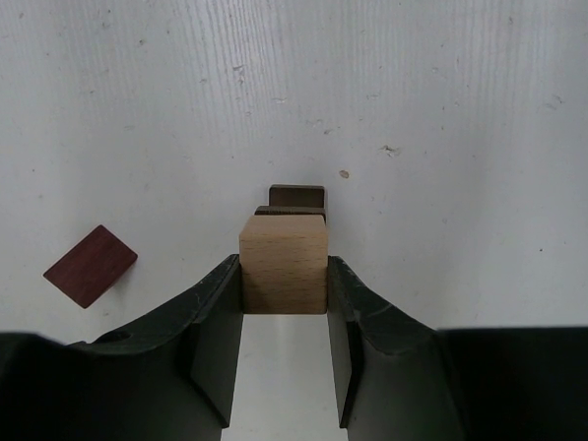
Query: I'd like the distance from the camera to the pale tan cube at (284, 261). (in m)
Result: 0.133
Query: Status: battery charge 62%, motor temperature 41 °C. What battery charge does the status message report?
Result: 62%
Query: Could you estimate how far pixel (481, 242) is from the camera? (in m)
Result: 0.216
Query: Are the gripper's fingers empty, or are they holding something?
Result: Holding something
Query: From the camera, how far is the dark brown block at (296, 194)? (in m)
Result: 0.206
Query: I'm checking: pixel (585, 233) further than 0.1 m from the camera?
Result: yep
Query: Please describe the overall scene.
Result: A black two-fingered gripper holds a light tan block above a pale, scuffed surface. Darker brown blocks are partly visible just beyond the held block, and a separate dark reddish-brown block lies to the left.
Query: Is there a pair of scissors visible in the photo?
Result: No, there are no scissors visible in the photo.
